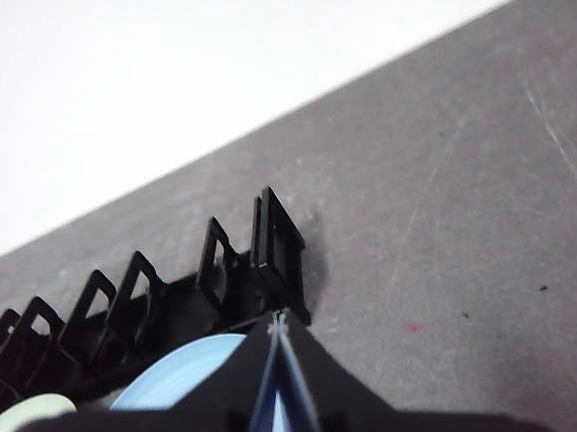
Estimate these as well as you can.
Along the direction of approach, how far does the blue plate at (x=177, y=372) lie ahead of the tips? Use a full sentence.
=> Counting only the direction the gripper points, the blue plate at (x=177, y=372) is ahead of the jaw tips by 20.5 centimetres.
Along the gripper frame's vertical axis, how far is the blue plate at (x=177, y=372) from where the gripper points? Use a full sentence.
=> In the eye-in-hand camera, the up/down gap between the gripper's aim and the blue plate at (x=177, y=372) is 17.9 centimetres down.
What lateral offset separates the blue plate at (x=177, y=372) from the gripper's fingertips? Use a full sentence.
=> The lateral move that lines the hand up with the blue plate at (x=177, y=372) is 8.8 centimetres left.
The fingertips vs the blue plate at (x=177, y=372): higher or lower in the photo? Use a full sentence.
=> The fingertips are higher in the photo.
